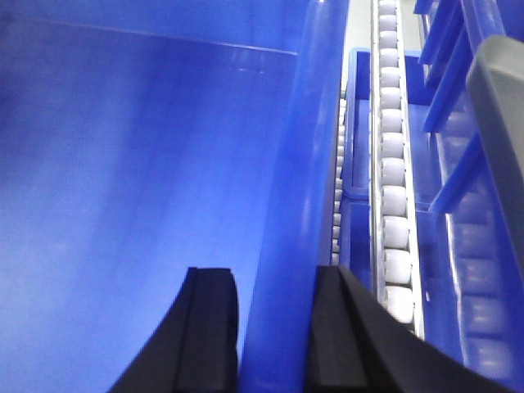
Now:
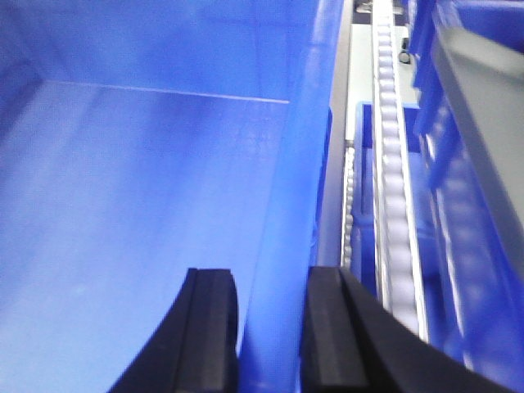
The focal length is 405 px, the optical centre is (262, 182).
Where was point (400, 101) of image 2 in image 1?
[402, 46]
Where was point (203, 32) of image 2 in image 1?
out of view
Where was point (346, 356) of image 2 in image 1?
on the gripper
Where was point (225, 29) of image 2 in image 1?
out of view
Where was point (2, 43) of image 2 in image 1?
out of view
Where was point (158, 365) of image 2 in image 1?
on the gripper
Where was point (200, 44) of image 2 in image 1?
out of view
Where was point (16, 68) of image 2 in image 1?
out of view
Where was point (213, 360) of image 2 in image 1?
on the gripper
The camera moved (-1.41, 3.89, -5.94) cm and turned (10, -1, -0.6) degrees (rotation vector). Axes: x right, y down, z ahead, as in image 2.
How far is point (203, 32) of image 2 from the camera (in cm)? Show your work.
Same point in image 1: out of view, so can't triangulate
Estimated depth ≈ 34.0 cm
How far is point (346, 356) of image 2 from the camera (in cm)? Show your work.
Same point in image 1: it moves with the camera, so can't triangulate
Estimated depth ≈ 8.1 cm
